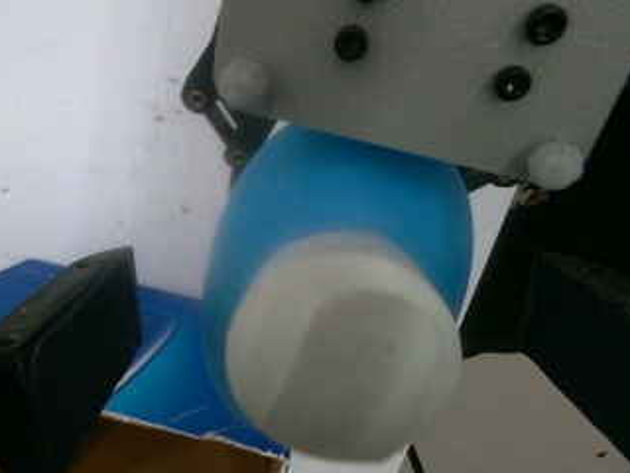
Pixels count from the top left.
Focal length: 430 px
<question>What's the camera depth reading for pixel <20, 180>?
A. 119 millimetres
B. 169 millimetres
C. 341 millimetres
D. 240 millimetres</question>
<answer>C</answer>
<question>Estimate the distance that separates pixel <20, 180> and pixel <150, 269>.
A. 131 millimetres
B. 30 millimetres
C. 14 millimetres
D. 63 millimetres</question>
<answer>A</answer>
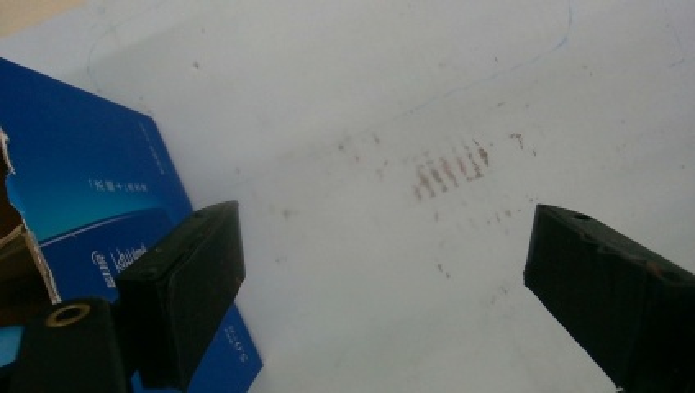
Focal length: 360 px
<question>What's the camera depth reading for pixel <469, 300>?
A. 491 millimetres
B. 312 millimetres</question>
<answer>B</answer>
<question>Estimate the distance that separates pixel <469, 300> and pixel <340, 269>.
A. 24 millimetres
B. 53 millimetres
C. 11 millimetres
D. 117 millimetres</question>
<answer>D</answer>
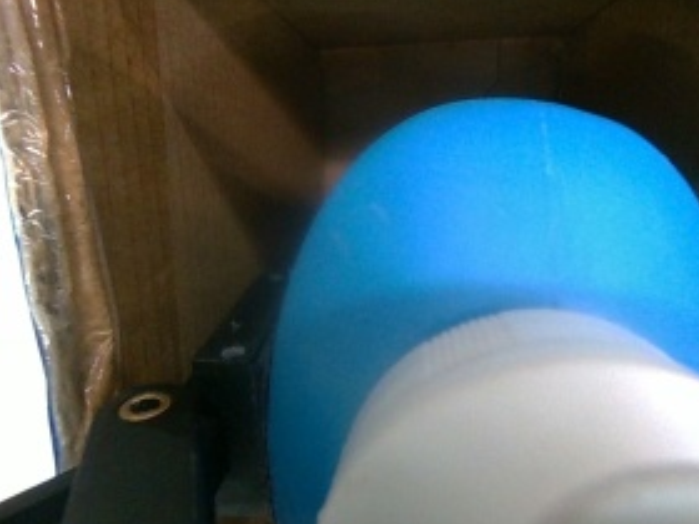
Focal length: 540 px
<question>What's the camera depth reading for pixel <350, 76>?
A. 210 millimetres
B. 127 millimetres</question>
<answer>A</answer>
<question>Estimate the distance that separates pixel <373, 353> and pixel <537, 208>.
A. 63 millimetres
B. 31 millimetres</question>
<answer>B</answer>
